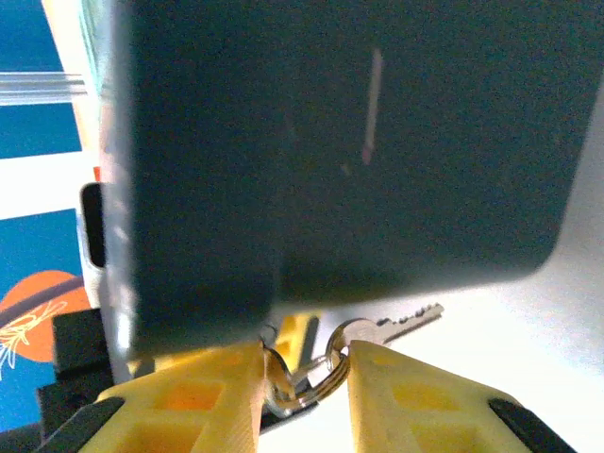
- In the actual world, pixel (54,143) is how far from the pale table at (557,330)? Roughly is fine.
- Pixel (54,143) and the pale table at (557,330) are 82 cm apart.
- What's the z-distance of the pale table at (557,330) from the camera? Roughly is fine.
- By my estimate, the pale table at (557,330) is 9 cm from the camera.
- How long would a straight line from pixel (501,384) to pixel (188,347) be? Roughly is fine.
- The Euclidean distance from pixel (501,384) to pixel (188,347) measures 10 cm.
